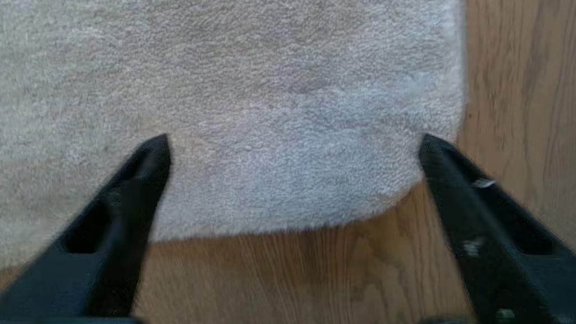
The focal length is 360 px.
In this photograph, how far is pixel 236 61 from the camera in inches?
13.10

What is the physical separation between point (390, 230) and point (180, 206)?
0.845 ft

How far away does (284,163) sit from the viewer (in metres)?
0.378

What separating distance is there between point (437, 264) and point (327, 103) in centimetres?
28.7

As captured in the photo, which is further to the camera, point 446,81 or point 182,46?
point 446,81

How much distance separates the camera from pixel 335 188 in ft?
1.279

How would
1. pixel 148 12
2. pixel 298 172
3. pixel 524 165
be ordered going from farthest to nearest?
pixel 524 165, pixel 298 172, pixel 148 12

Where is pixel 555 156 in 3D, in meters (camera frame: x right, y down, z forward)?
(0.328, -0.006, 0.463)

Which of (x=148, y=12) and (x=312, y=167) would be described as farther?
(x=312, y=167)

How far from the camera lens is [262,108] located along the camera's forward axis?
0.355 m

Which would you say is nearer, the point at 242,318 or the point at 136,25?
the point at 136,25

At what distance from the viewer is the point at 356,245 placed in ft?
1.505

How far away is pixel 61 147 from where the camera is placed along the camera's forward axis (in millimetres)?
329

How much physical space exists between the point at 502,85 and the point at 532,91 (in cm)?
4.0

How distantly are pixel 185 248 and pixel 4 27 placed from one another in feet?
0.902

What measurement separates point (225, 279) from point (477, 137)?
343 millimetres

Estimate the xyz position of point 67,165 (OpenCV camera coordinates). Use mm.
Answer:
(-215, 4, 336)

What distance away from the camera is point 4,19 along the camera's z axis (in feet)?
0.916

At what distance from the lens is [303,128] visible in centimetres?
36.9

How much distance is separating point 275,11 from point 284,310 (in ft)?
1.207

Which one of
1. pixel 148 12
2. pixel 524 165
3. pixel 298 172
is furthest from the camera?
pixel 524 165

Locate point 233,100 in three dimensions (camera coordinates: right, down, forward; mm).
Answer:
(-53, -59, 347)

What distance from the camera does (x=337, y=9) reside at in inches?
13.14
